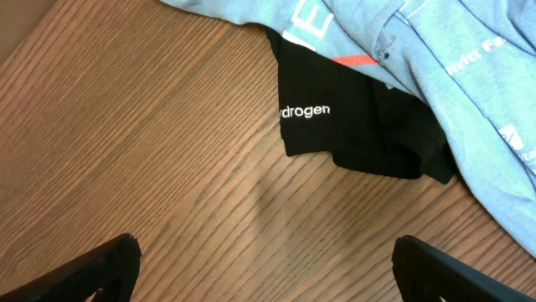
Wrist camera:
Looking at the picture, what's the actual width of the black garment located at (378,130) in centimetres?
6.9 cm.
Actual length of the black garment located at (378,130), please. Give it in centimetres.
14.7 cm.
